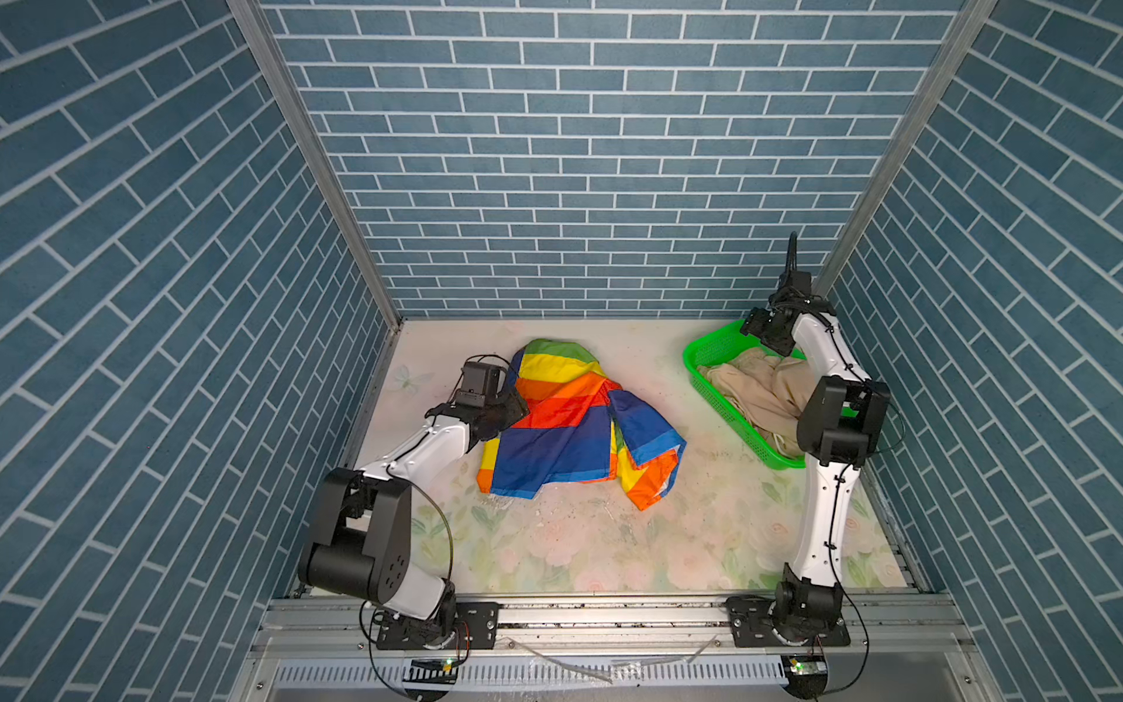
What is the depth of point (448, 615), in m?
0.667
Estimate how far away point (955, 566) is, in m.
0.777
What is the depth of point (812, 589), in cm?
65.5
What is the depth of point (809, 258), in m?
1.127
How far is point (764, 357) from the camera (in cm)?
107.9
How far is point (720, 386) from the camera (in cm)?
98.8
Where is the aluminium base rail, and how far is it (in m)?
(563, 628), 0.763 m
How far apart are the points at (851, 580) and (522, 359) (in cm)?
81.3
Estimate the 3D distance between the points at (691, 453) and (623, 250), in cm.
52.7
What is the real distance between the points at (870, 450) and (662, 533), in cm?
41.0
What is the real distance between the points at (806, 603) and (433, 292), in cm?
109.8
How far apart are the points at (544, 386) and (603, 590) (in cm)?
43.8
